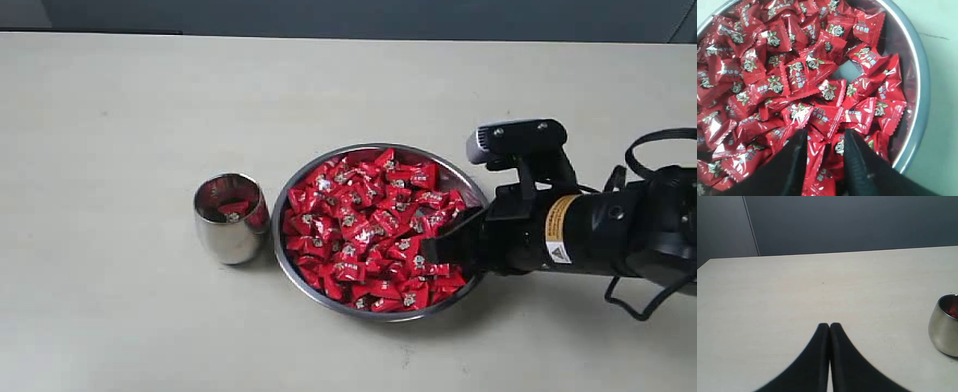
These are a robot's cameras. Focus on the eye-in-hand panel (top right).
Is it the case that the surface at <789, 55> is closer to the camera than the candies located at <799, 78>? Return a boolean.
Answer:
false
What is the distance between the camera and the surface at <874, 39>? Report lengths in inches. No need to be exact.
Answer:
7 inches
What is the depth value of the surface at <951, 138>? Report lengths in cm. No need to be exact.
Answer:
16 centimeters
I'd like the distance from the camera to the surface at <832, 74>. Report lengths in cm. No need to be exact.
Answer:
20 centimeters
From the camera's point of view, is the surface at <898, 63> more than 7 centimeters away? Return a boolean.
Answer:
true
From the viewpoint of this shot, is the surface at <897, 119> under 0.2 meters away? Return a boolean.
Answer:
true
